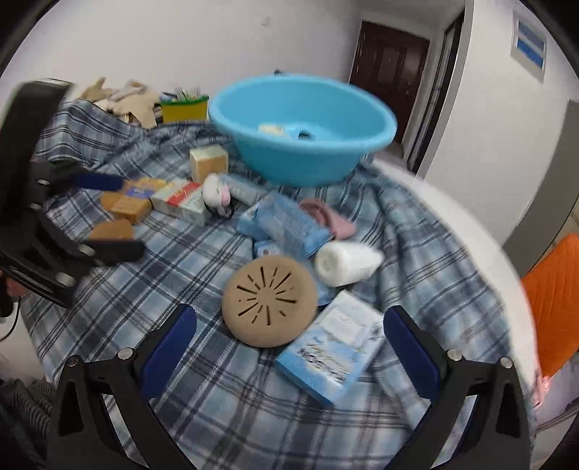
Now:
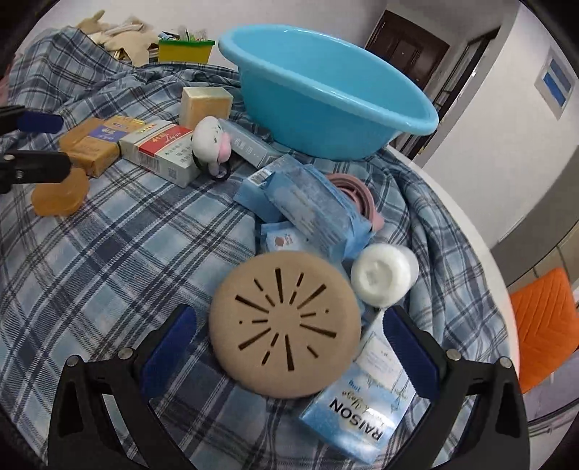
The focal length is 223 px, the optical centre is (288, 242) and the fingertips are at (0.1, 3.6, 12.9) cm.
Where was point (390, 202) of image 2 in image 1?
[363, 212]
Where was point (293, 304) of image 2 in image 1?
[271, 286]
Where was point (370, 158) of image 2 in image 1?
[349, 178]
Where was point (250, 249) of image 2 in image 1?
[249, 259]
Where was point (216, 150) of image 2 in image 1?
[219, 198]
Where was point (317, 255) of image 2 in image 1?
[288, 255]
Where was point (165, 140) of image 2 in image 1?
[184, 194]
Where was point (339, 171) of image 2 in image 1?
[319, 194]
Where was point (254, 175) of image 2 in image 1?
[248, 211]
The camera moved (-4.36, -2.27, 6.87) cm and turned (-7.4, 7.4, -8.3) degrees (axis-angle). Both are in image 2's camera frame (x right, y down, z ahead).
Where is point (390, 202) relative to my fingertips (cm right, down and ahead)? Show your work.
In image 1: (363, 212)
Lens distortion: too large to triangulate
Depth by eye ≈ 24.2 cm
Right of the camera ≈ 12.1 cm
Down from the camera ≈ -4.8 cm
From the fingertips = (right, down, depth) - fingertips = (12.1, -4.8, 24.2) - (0.1, 3.6, 12.9) = (12.0, -8.4, 11.3) cm
Between the fingers? no
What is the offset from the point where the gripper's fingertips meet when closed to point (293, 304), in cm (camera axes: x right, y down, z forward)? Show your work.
In image 1: (271, 286)
Lens distortion: small
Corrected for the turn = (271, 286) rotated by (7.4, -7.4, 8.3) degrees = (238, 252)
Disparity in x = 238 - 293 = -55 px
Pixels from centre = 238 - 288 = -50 px
Depth = (focal length × move right - pixels from centre × move ahead) / disparity = (223 × (-4.36) - (-50) × 6.87) / (-55) = (-972.28 - (-343.5)) / (-55) = -628.78 / (-55) = 11.4 cm
Right of the camera = (x - centre x) × depth / focal length = (293 - 288) × 11.4 / 223 = 0.3 cm
Down from the camera = (y - centre y) × depth / focal length = (304 - 242) × 11.4 / 223 = 3.2 cm
From the fingertips = (right, down, depth) - fingertips = (0.3, 3.2, 11.4) - (0.1, 3.6, 12.9) = (0.2, -0.4, -1.5) cm
Between the fingers? yes
